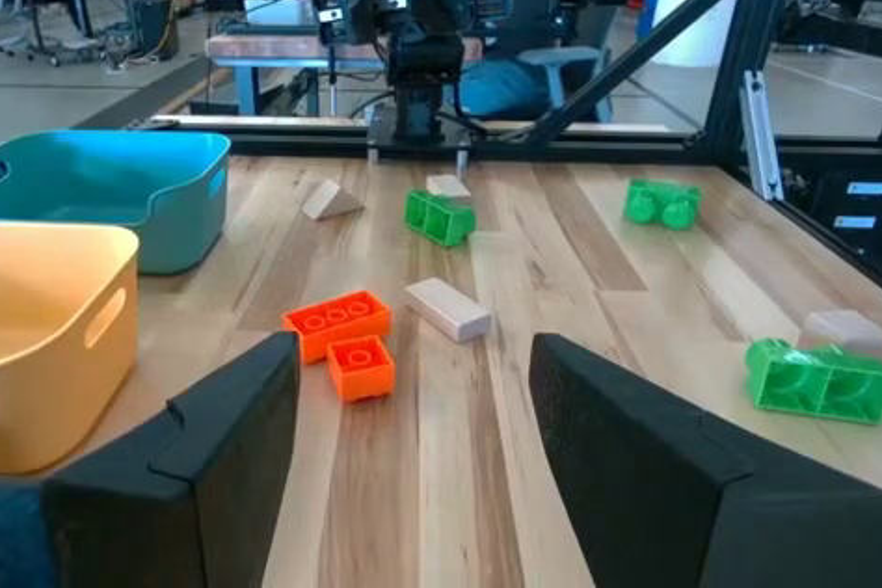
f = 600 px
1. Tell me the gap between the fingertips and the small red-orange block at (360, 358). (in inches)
10.0
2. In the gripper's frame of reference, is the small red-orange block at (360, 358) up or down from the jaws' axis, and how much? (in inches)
4.9 down
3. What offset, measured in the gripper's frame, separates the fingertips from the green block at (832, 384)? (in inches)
9.7 right / 4.8 down / 7.6 forward
